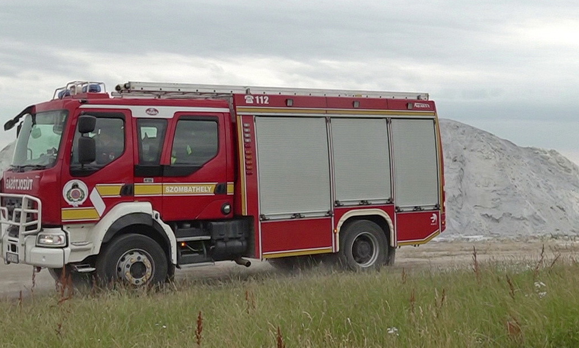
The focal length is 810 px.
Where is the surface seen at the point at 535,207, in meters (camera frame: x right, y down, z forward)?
(7.46, 1.03, 24.72)

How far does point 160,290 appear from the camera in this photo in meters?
11.2

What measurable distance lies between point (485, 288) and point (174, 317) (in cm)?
311

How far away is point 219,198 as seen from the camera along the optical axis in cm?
1215

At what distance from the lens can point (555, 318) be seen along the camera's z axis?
658 centimetres

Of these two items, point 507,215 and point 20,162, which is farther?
point 507,215

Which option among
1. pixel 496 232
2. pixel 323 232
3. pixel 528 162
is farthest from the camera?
pixel 528 162

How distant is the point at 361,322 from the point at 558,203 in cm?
2022

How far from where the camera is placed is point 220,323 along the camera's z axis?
291 inches

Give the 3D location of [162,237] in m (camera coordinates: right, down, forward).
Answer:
(-1.83, 0.91, 11.72)

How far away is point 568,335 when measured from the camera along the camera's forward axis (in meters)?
6.41

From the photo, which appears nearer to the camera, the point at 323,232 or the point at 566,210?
the point at 323,232

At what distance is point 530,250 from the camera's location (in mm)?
17922

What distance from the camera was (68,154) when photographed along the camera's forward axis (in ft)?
35.9

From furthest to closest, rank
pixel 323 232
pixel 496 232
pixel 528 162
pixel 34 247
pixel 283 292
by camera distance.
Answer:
pixel 528 162 → pixel 496 232 → pixel 323 232 → pixel 34 247 → pixel 283 292

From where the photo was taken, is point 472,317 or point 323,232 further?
point 323,232

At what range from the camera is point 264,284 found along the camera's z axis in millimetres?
10585

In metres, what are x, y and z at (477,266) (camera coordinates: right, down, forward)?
(2.17, 1.06, 9.39)

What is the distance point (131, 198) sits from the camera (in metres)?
11.3

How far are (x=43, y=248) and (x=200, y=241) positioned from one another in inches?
92.5

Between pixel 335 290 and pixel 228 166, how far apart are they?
13.4 feet

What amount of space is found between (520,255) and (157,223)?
8.03 meters

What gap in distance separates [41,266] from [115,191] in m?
1.42
